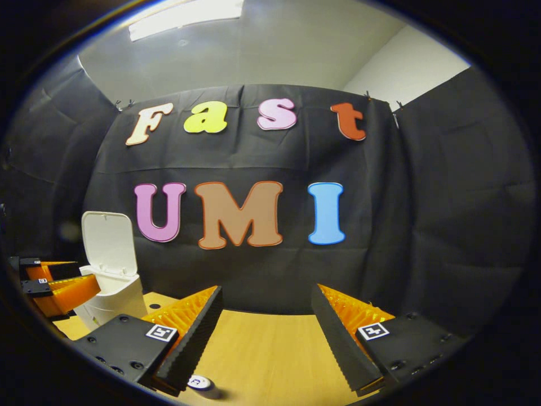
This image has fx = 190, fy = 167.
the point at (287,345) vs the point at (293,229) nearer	The point at (287,345).
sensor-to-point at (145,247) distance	73.2 centimetres.
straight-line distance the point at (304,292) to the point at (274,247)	26.4 centimetres.
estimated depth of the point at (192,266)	72.8 centimetres.
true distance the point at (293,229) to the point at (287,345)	50.7 centimetres.
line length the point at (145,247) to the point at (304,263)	75.7 centimetres.
